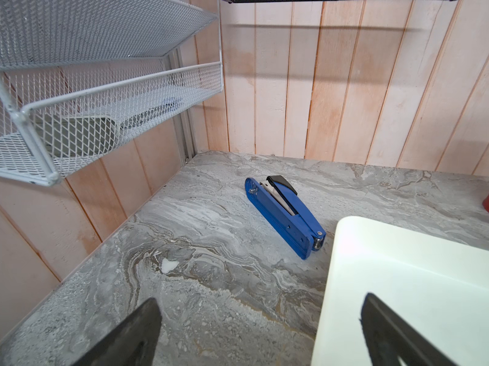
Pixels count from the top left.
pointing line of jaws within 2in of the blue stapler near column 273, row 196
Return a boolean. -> false
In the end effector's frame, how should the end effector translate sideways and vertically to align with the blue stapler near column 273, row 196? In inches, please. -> right: 0.7in, down: 2.4in
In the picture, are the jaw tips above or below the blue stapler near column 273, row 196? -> below
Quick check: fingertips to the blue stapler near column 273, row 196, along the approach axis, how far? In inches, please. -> 8.0in
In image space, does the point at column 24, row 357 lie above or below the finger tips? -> below
